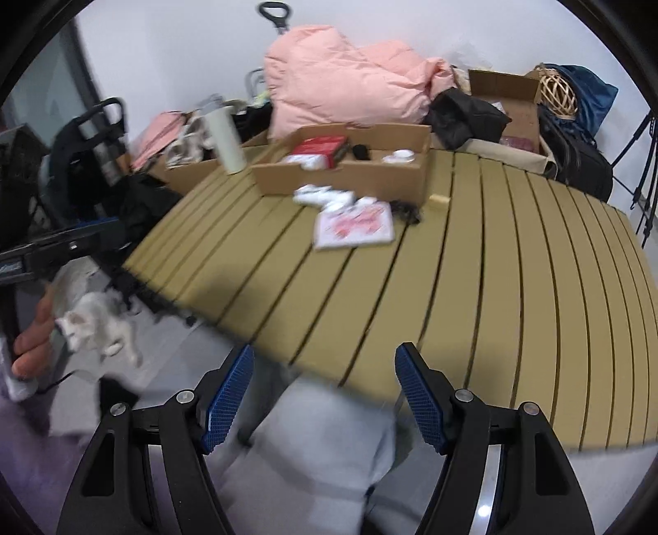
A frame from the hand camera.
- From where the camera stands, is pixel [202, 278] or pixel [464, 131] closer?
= pixel [202, 278]
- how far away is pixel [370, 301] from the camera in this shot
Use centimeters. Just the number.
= 27.8
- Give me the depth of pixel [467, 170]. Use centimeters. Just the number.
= 40.2
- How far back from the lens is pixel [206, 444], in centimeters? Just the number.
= 6.2
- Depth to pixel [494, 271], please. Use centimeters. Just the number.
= 26.3
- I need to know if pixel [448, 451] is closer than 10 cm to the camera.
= yes
